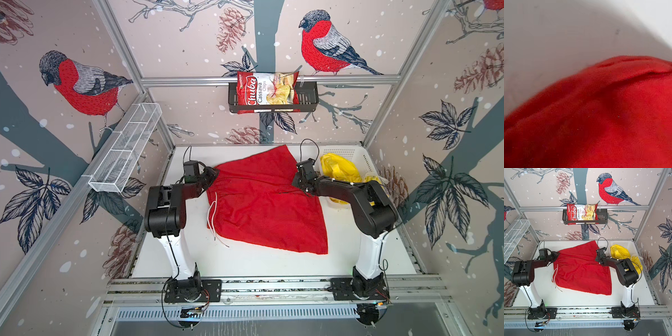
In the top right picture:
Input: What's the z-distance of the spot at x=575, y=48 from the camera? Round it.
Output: around 15 centimetres
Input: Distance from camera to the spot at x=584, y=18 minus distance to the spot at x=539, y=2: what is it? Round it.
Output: around 2 centimetres
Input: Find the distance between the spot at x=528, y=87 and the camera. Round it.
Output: around 13 centimetres
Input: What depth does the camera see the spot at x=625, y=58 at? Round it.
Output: around 18 centimetres
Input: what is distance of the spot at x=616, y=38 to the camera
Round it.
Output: around 17 centimetres
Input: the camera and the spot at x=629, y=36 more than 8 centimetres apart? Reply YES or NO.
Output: YES
